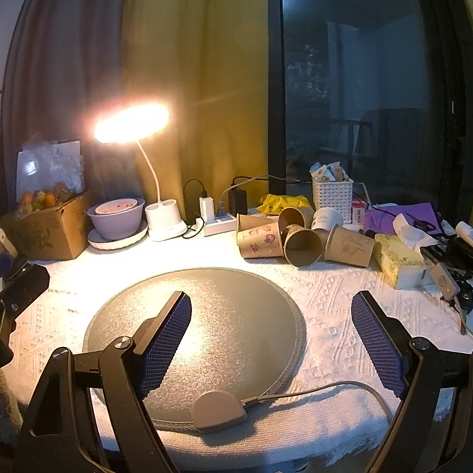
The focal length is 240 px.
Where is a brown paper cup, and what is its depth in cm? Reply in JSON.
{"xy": [349, 247], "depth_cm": 40.7}
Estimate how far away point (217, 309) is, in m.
0.330
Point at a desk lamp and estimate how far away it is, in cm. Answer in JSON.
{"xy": [136, 123], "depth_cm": 40.2}
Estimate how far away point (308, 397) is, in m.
0.197
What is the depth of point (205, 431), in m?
0.155
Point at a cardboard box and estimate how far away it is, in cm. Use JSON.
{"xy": [63, 233], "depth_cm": 40.1}
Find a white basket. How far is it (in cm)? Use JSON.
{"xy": [336, 194], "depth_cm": 59.6}
